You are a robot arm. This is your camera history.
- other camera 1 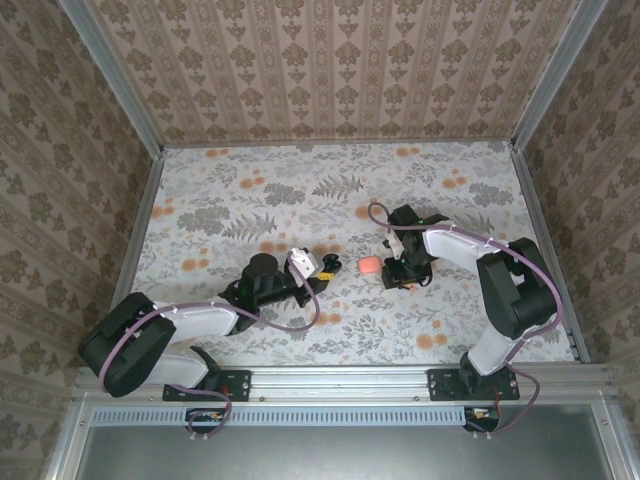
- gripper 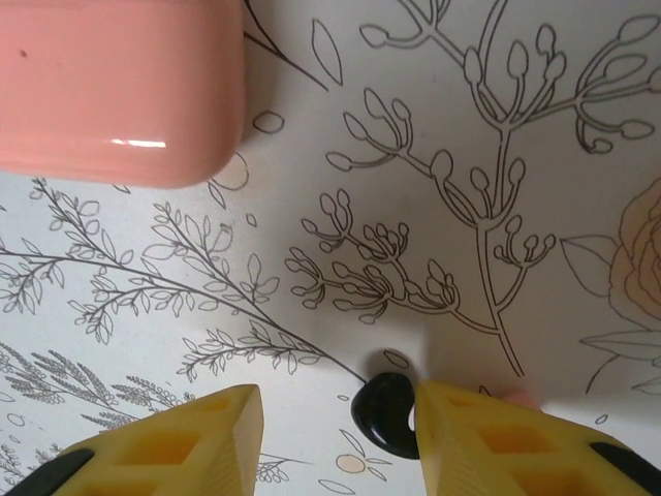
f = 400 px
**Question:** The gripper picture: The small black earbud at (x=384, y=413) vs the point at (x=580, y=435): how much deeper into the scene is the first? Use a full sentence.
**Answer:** The range offset of the small black earbud at (x=384, y=413) beyond the point at (x=580, y=435) is 30 millimetres.

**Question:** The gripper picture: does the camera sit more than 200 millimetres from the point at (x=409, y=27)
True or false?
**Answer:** False.

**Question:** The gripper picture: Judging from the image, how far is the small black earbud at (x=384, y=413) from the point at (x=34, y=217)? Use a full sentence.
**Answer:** The point at (x=34, y=217) lies at a distance from the small black earbud at (x=384, y=413) of about 100 millimetres.

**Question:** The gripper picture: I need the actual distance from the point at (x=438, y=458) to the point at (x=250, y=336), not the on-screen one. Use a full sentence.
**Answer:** A straight line from the point at (x=438, y=458) to the point at (x=250, y=336) would be 53 millimetres long.

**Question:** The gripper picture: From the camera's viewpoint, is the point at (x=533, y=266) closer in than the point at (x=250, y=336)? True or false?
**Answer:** True.

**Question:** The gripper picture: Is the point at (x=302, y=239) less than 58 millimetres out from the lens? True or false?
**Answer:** False.

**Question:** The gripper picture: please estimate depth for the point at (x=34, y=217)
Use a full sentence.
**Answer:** Seen from the camera, the point at (x=34, y=217) lies at a depth of 101 millimetres.

